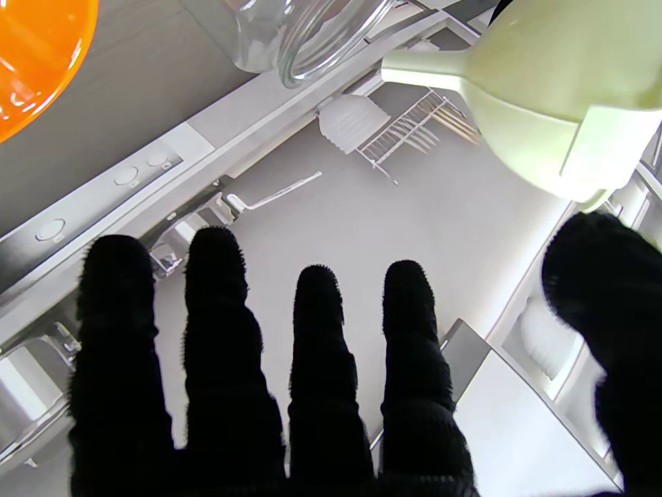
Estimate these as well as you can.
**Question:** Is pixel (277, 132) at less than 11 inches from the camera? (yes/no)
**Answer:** No.

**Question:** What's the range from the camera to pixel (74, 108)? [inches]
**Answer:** 12

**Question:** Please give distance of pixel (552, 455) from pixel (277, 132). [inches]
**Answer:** 22

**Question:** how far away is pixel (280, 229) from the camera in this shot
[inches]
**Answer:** 19

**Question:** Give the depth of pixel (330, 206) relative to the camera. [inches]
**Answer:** 20

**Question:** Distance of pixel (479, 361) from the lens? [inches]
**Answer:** 20

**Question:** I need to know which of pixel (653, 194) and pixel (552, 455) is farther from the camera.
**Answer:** pixel (653, 194)

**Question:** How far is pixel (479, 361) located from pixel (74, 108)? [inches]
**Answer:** 21

